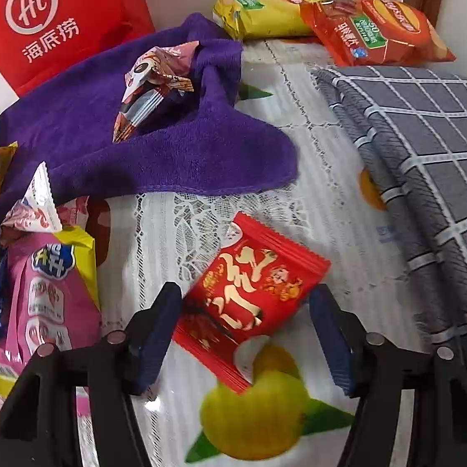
Edge to edge, how wide is the small red packet near (257,282), in inches? Just the number.

1.7

